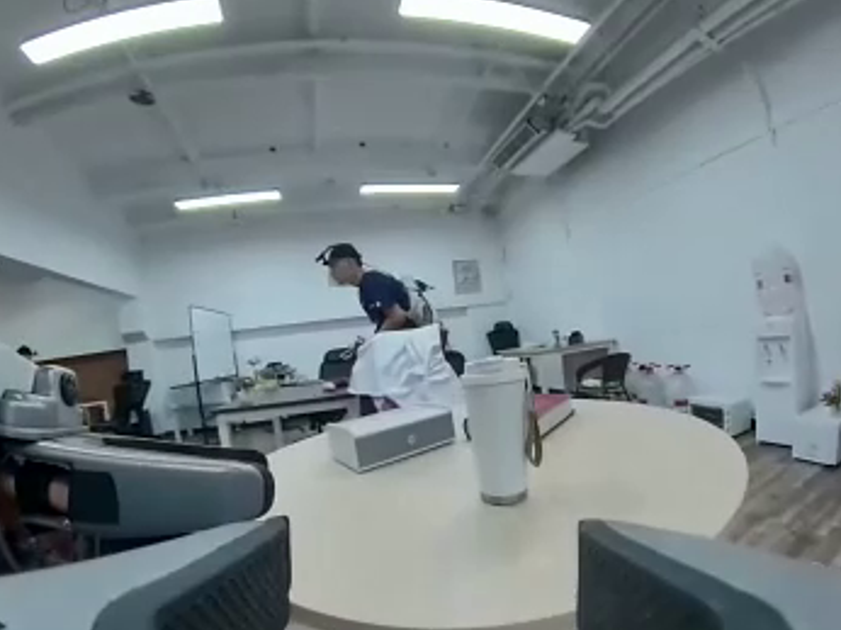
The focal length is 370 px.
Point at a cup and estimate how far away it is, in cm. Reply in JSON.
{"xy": [499, 431], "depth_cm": 46.9}
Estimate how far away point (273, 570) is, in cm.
7.8
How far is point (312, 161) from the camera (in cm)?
430.6
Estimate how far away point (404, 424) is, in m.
0.752
